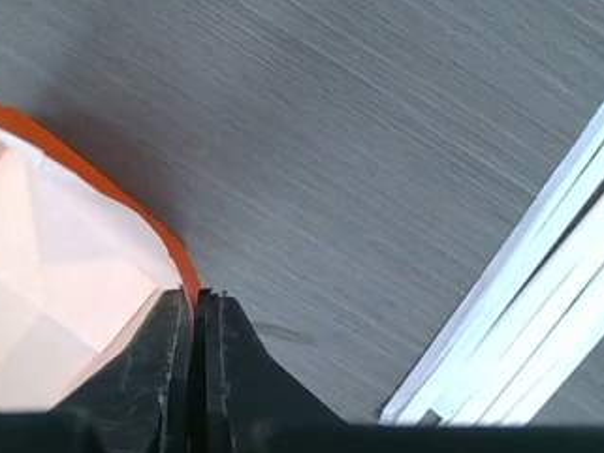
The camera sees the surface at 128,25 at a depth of 36.5 cm.
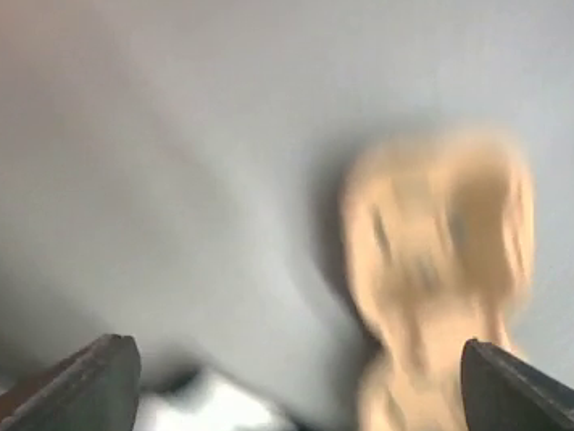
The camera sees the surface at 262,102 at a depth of 36.2 cm.
